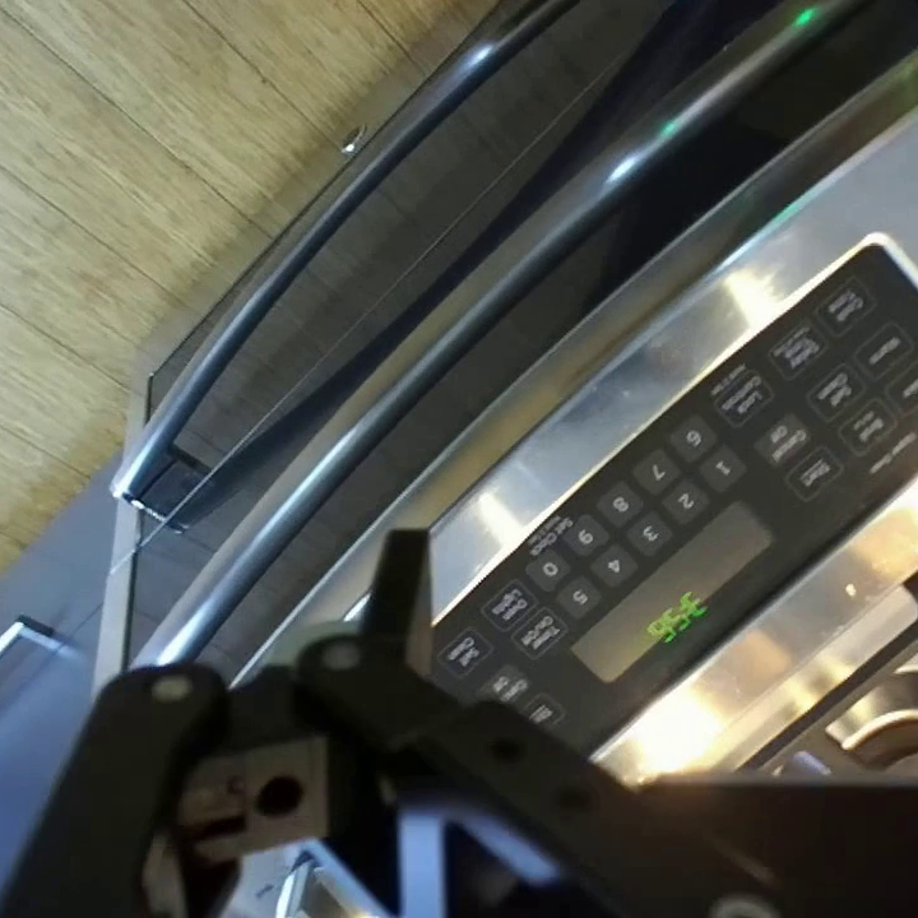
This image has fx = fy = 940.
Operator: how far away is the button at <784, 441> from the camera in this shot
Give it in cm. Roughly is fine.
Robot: 36 cm from the camera.
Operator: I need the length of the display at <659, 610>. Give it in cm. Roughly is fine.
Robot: Around 9 cm long.
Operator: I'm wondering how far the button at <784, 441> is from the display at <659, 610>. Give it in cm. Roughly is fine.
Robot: I'd say 8 cm.
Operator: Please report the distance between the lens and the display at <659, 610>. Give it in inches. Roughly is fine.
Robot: Close to 15 in.
